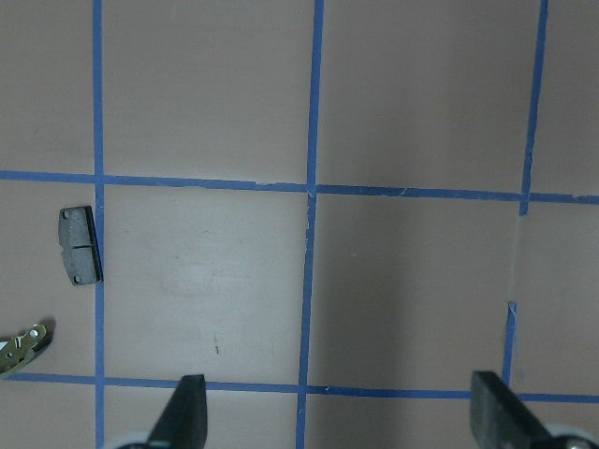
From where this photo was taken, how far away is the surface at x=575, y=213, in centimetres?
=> 49.6
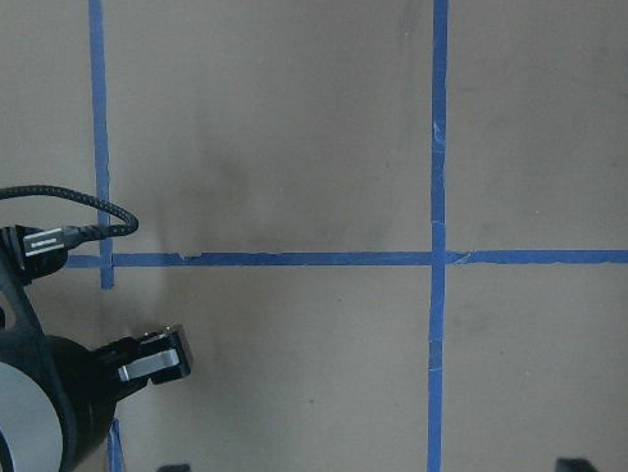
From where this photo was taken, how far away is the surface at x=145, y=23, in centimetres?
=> 43.7
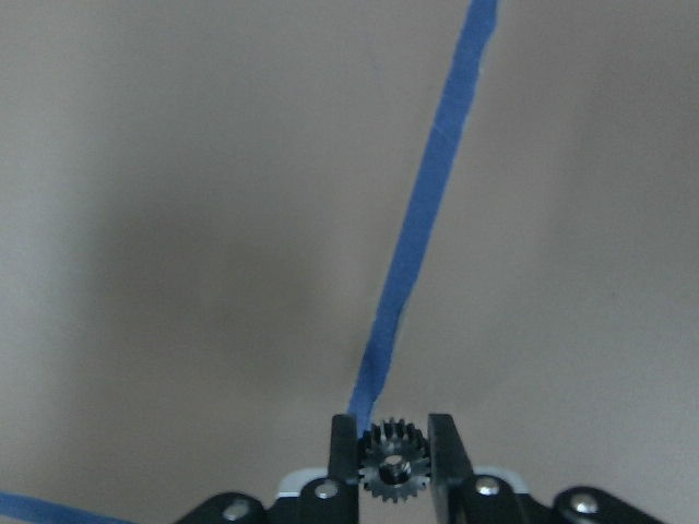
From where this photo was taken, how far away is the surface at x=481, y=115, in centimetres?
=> 17.5
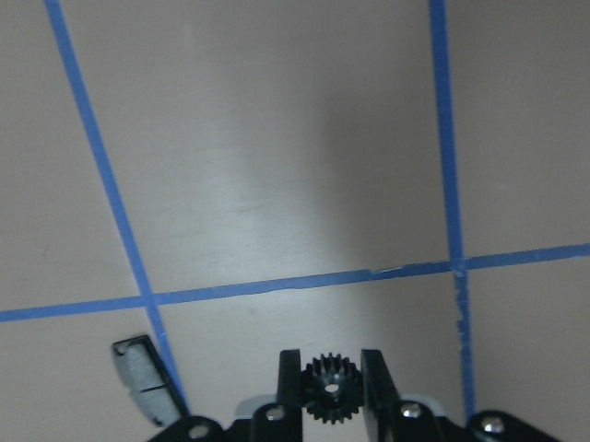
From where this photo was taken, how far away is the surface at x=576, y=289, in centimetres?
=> 31.6
